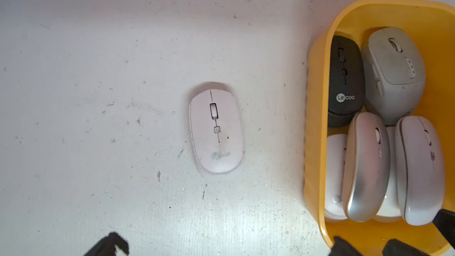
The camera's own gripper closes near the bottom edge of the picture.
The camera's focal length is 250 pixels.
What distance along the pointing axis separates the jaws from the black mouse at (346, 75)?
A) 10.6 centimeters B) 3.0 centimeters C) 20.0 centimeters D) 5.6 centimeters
C) 20.0 centimeters

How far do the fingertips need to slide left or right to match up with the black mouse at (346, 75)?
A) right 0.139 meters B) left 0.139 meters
A) right 0.139 meters

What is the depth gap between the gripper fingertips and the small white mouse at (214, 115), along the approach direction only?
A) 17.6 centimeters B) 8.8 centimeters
A) 17.6 centimeters

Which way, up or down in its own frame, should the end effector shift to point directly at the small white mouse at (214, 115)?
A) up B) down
B) down

